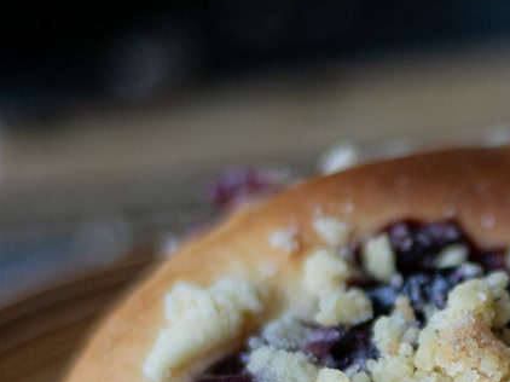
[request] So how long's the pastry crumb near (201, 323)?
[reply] 1.6cm
